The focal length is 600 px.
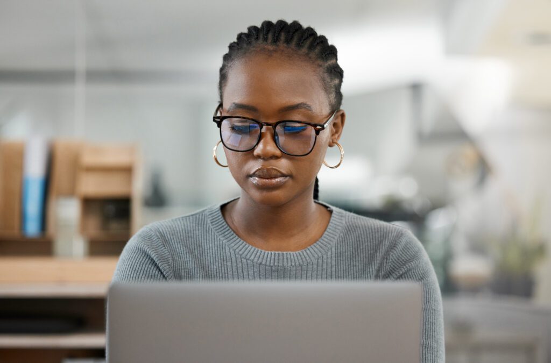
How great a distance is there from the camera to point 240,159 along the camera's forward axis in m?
0.99

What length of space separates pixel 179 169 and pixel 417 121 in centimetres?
140

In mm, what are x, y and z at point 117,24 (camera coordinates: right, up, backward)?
(-858, 853, -3236)

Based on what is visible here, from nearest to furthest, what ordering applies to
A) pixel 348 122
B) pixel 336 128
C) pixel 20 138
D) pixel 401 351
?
pixel 401 351 → pixel 336 128 → pixel 20 138 → pixel 348 122

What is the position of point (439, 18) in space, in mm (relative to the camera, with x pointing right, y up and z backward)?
(943, 939, -3420)

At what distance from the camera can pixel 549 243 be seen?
347cm

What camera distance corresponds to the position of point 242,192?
1058 mm

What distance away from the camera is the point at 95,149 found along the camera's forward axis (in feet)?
8.59

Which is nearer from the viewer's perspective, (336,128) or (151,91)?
(336,128)

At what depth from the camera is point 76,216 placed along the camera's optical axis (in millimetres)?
2684

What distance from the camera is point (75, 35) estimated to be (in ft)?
10.5

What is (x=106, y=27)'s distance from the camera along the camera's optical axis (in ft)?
10.6

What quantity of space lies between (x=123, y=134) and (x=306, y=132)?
2.32 metres

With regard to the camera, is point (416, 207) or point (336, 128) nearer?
point (336, 128)

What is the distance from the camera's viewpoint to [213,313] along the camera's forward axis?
0.61 meters

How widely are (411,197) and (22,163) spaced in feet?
6.78

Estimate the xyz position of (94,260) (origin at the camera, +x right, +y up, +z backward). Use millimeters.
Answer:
(-737, -320, -2426)

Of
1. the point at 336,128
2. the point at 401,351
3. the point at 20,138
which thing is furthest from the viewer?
the point at 20,138

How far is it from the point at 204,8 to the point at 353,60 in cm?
89

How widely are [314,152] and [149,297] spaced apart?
1.58ft

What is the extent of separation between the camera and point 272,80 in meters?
0.98

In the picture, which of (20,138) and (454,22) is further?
(454,22)

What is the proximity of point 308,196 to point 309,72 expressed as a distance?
222mm
